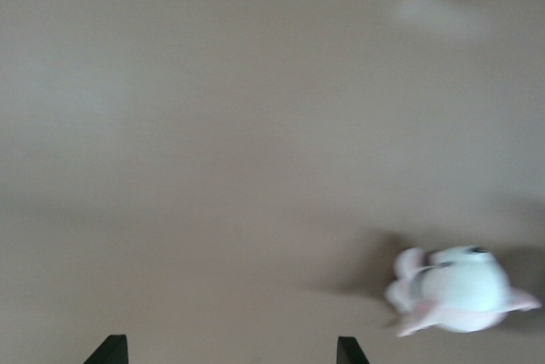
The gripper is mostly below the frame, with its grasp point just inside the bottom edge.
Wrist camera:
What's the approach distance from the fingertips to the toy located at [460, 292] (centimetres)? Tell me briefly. Still 27.3 centimeters.
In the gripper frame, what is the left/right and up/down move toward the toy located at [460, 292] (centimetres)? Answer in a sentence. Go 26.7 centimeters to the right and 4.9 centimeters down.
